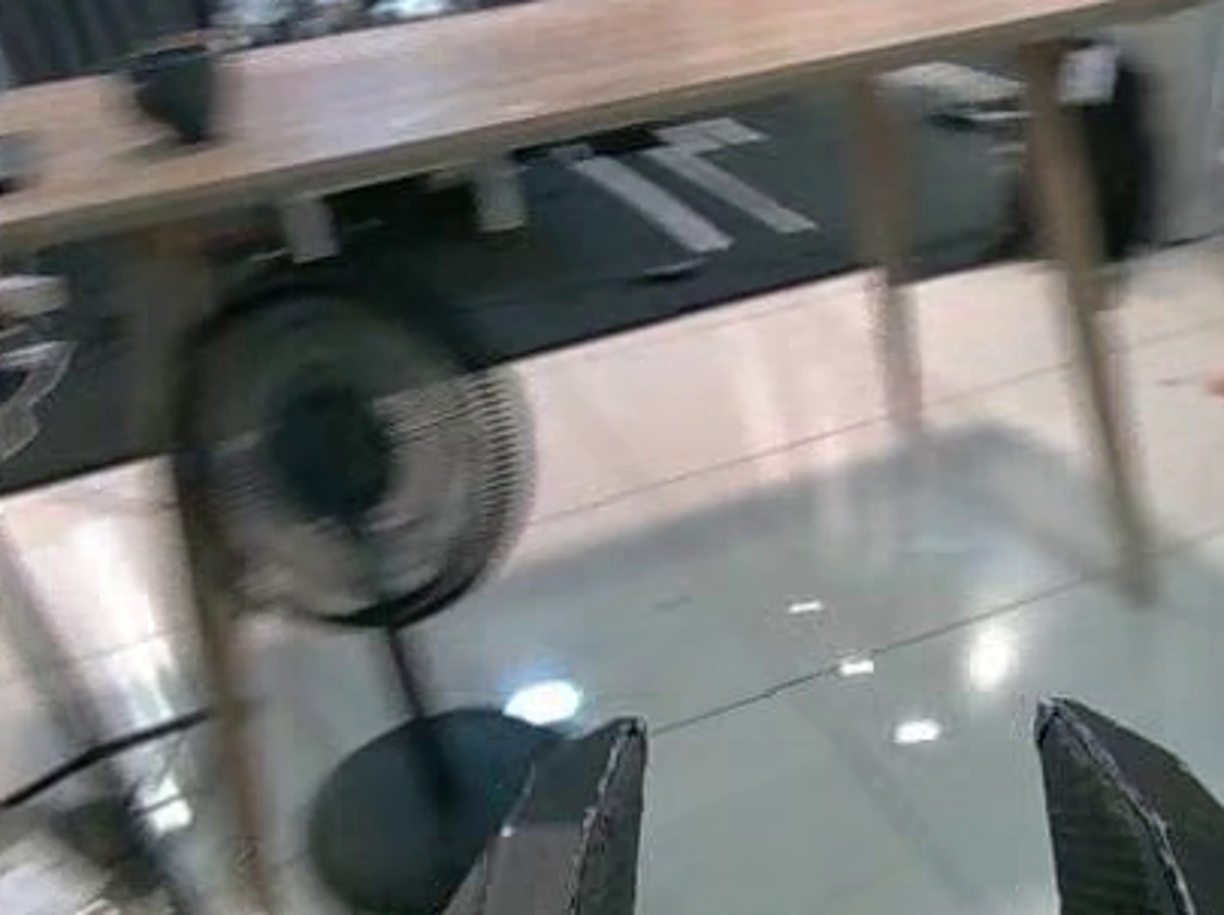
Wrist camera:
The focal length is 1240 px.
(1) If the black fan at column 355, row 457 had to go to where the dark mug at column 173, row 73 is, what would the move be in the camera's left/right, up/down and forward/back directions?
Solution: 106 millimetres to the left, 275 millimetres up and 98 millimetres back
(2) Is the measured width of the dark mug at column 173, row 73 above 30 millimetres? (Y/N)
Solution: Y
